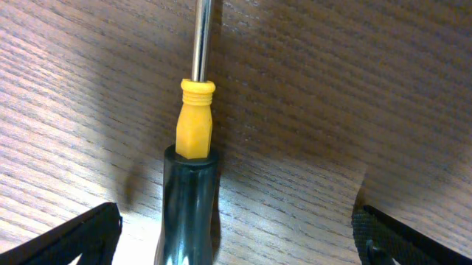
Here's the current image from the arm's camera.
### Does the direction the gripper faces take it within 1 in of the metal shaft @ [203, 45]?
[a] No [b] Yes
a

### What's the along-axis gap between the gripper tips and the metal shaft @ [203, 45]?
0.4 in

